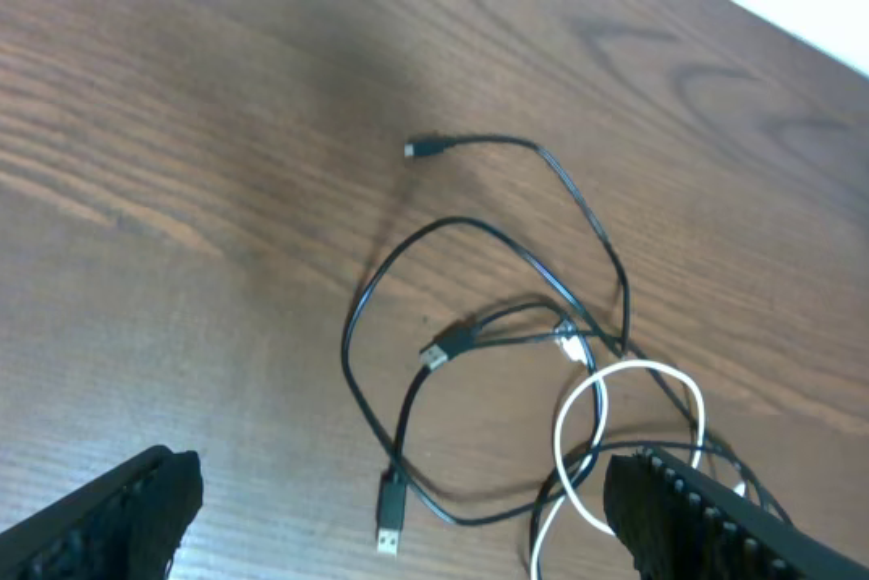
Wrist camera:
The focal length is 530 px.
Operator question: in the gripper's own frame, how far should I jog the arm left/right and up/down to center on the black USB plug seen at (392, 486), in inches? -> left: 0.4, down: 6.7
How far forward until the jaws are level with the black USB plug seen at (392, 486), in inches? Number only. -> 6.3
